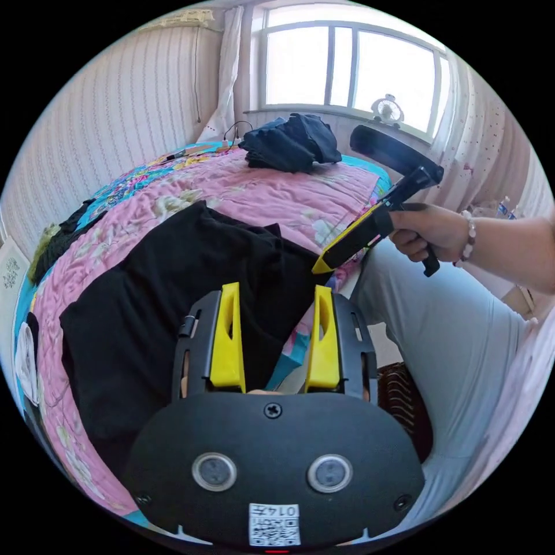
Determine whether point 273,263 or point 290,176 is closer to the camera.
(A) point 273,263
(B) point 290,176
A
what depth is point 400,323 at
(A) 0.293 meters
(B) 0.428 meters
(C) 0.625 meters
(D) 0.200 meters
A
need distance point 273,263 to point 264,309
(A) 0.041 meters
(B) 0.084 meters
B
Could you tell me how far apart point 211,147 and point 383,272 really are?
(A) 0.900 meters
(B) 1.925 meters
B
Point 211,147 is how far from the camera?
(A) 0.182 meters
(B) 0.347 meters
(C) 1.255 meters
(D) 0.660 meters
C
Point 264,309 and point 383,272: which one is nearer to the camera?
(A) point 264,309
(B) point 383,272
A
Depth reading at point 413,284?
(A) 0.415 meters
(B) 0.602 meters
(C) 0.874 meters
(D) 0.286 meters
D
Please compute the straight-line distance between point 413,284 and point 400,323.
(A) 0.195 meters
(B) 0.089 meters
B
